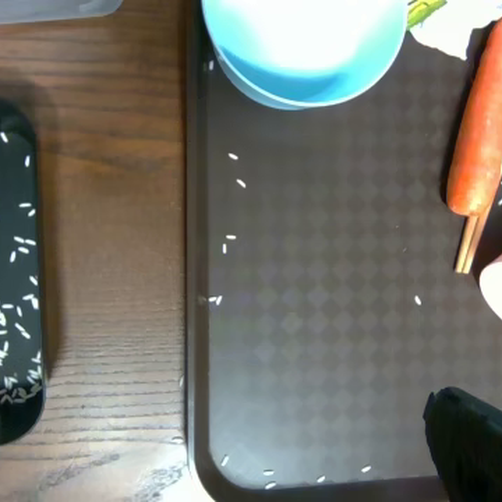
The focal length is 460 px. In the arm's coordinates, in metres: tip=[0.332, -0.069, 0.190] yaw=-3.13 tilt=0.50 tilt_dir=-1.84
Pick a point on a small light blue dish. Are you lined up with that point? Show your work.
Small light blue dish: at (307, 50)
Where the gripper would land: (168, 310)
Gap right in the image ≈ 0.088 m
Gap up in the image ≈ 0.169 m
Image right, in the arm's axes = (cos(yaw), sin(yaw)) = (cos(-3.13), sin(-3.13)) = (-1.000, -0.012)
Image up, in the arm's axes = (-sin(yaw), cos(yaw)) = (0.012, -1.000)
Move = gap right × image right + gap up × image up = 0.088 × (-1.000, -0.012) + 0.169 × (0.012, -1.000) = (-0.086, -0.170) m
New position = tip + move = (0.332, -0.069) + (-0.086, -0.170) = (0.246, -0.239) m
Length of the move = √((-0.086)² + (-0.170)²) = 0.191 m
Lined up (within 0.02 m)? 0.191 ≥ 0.02, so no
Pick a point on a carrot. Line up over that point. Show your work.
Carrot: at (474, 172)
Where the gripper would land: (168, 310)
Gap right in the image ≈ 0.193 m
Gap up in the image ≈ 0.091 m
Image right, in the arm's axes = (cos(yaw), sin(yaw)) = (cos(-3.13), sin(-3.13)) = (-1.000, -0.012)
Image up, in the arm's axes = (-sin(yaw), cos(yaw)) = (0.012, -1.000)
Move = gap right × image right + gap up × image up = 0.193 × (-1.000, -0.012) + 0.091 × (0.012, -1.000) = (-0.192, -0.093) m
New position = tip + move = (0.332, -0.069) + (-0.192, -0.093) = (0.140, -0.162) m
Length of the move = √((-0.192)² + (-0.093)²) = 0.213 m
Lined up before moving (within 0.02 m)? 0.213 ≥ 0.02, so no
